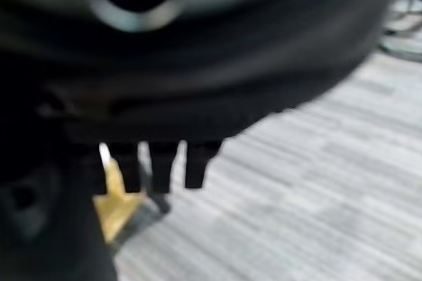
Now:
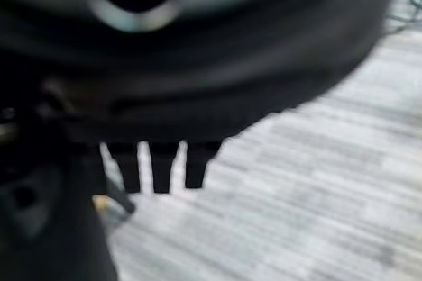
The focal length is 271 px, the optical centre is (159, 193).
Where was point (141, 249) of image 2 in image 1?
[170, 249]
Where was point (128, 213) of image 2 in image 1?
[162, 213]
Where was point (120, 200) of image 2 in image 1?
[156, 199]
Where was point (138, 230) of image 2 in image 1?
[170, 231]
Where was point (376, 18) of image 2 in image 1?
on the gripper
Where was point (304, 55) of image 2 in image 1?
on the gripper
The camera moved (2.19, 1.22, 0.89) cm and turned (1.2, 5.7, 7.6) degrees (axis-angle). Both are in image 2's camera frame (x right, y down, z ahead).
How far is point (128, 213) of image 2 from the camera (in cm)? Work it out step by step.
Same point in image 1: (162, 213)
Lens distortion: small
Corrected for the turn = (162, 213) rotated by (-1.2, -5.7, -7.6) degrees = (138, 220)
Shift in x = 138 - 128 = 10 px
Pixels from centre = 138 - 159 = -21 px
Depth = (focal length × move right - pixels from centre × move ahead) / shift = (271 × 2.19 - (-21) × 0.89) / 10 = (593.49 - (-18.69)) / 10 = 612.18 / 10 = 61.2 cm
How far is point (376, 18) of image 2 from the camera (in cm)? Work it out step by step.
Same point in image 1: it moves with the camera, so can't triangulate
Depth by eye ≈ 4.5 cm
